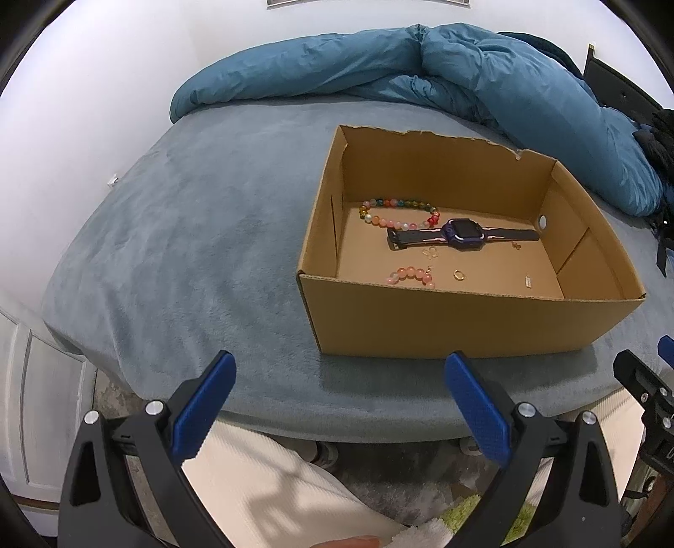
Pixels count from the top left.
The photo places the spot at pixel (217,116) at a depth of sixty centimetres.
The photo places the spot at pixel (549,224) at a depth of twenty-six centimetres.
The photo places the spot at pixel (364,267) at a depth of twenty-seven centimetres.
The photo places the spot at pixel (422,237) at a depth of twenty-eight centimetres.
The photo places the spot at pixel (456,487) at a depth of fifty-one centimetres.
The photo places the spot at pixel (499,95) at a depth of thirty-five centimetres.
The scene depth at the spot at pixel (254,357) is twenty-two centimetres.
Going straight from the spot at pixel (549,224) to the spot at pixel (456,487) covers seventy centimetres.
